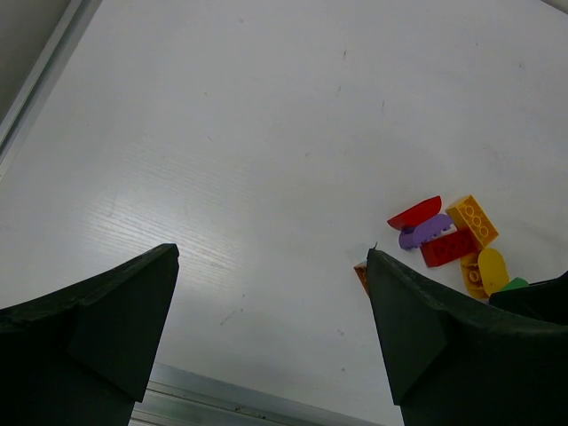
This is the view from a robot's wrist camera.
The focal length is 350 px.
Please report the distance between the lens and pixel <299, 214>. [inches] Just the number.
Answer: 16.1
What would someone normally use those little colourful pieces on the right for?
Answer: Building and play
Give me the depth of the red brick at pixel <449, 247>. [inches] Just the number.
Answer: 16.7
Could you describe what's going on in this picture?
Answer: A pale, slightly scuffed surface is seen from above, with a small cluster of toy-like blocks in red, purple, yellow and green on the right. Dark gripper parts reach in from the bottom of the view, partly covering some of the pieces. The rest of the surface is mostly empty.
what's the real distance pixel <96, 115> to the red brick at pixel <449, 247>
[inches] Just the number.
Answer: 17.1
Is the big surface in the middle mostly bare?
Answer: Yes, mostly bare.
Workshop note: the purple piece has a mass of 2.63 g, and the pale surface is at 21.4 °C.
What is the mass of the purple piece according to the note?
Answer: The purple piece has a mass of 2.63 g.
